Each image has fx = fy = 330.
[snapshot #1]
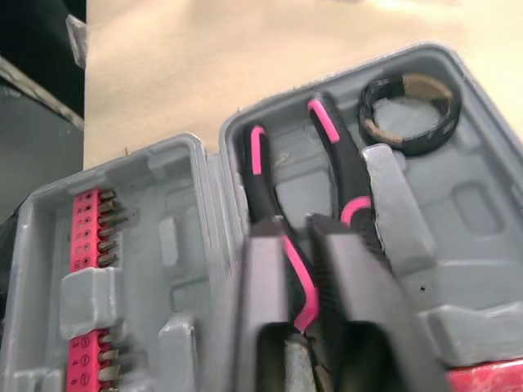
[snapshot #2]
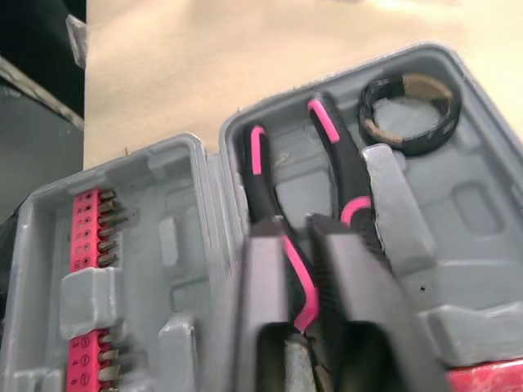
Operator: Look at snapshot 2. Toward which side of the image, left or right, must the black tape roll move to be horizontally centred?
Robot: Left
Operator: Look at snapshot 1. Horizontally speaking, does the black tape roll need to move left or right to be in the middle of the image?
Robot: Left
